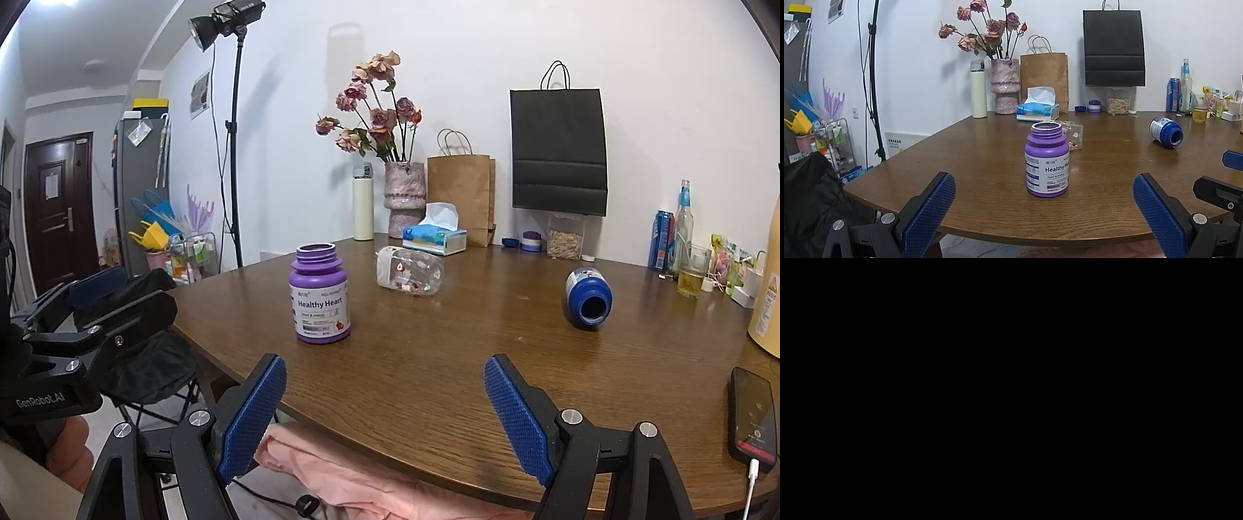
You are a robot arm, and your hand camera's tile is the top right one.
1. I need the length of the purple open-topped bottle at (1046, 161).
a: 11.1 inches
b: 7.0 inches
c: 4.4 inches
c
2. Taking depth into account, what's the distance between the thermos at (978, 88) and the round wooden table at (1113, 168)?
a: 24.7 inches
b: 36.9 inches
c: 16.5 inches
d: 11.1 inches
a
3. Across, is the purple open-topped bottle at (1046, 161) bigger than 1 inch?
a: Yes
b: No
a
4. Estimate depth: the purple open-topped bottle at (1046, 161).
a: 16.9 inches
b: 6.6 inches
c: 10.6 inches
d: 4.2 inches
c
